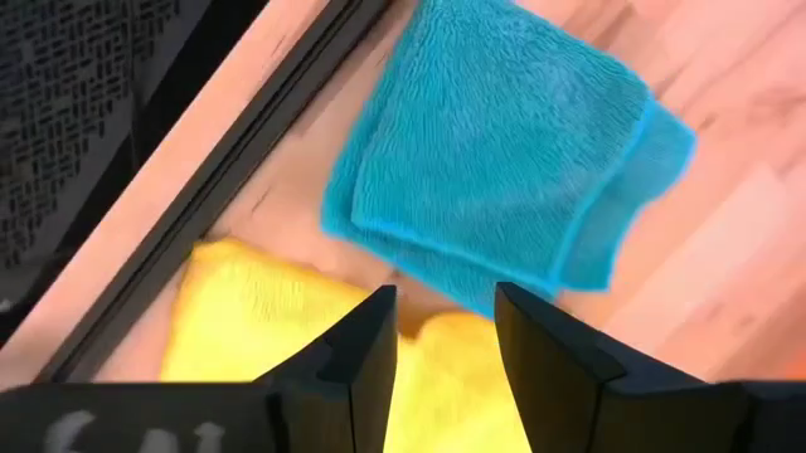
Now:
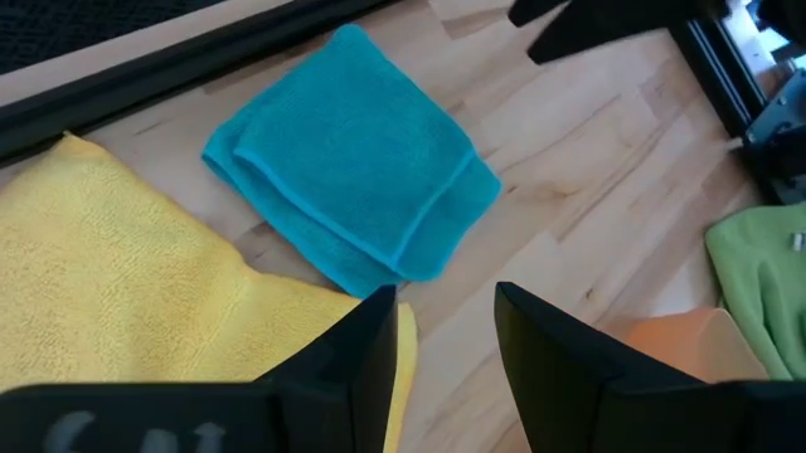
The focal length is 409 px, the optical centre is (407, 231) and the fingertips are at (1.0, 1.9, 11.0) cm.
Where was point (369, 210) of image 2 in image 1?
[515, 228]
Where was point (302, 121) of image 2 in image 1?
[413, 151]
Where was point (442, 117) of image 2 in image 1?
[599, 66]
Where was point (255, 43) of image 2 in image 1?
[329, 58]
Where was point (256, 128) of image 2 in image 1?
[365, 188]
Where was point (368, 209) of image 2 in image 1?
[513, 227]
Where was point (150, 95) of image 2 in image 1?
[248, 172]
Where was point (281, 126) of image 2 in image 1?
[391, 171]
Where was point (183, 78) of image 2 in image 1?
[271, 140]
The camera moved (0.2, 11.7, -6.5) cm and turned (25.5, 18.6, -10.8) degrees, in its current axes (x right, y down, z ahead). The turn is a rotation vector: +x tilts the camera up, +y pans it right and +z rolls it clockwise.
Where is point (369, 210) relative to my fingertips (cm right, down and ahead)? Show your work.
In image 1: (515, 228)
Lens distortion: small
Without the rotation = (515, 228) rotated by (-25.5, -18.6, 10.8) degrees = (363, 430)
Shift in y = 430 - 210 = 220 px
Pixels from centre = 430 - 231 = 199 px
Depth = (focal length * move down - pixels from centre * move ahead) / shift = (409 * 11.7 - 199 * (-6.5)) / 220 = (4785.3 - (-1293.5)) / 220 = 6078.8 / 220 = 27.6 cm
Right of the camera = (x - centre x) * depth / focal length = (369 - 407) * 27.6 / 409 = -2.6 cm
Down from the camera = (y - centre y) * depth / focal length = (210 - 231) * 27.6 / 409 = -1.4 cm
Offset = (right, down, depth) - fingertips = (-2.6, -1.4, 27.6) - (1.0, 1.9, 11.0) = (-3.6, -3.3, 16.6) cm
If I closed now, would that point be between the fingertips? no
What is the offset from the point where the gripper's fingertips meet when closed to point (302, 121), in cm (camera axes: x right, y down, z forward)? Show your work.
In image 1: (413, 151)
Lens distortion: small
Without the rotation = (413, 151) rotated by (-25.5, -18.6, 10.8) degrees = (272, 327)
Shift in y = 327 - 121 = 206 px
Pixels from centre = 327 - 231 = 96 px
Depth = (focal length * move down - pixels from centre * move ahead) / shift = (409 * 11.7 - 96 * (-6.5)) / 206 = (4785.3 - (-624)) / 206 = 5409.3 / 206 = 26.3 cm
Right of the camera = (x - centre x) * depth / focal length = (302 - 407) * 26.3 / 409 = -6.8 cm
Down from the camera = (y - centre y) * depth / focal length = (121 - 231) * 26.3 / 409 = -7.1 cm
Offset = (right, down, depth) - fingertips = (-6.8, -7.1, 26.3) - (1.0, 1.9, 11.0) = (-7.8, -9.0, 15.3) cm
If I closed now, would that point be between the fingertips? no
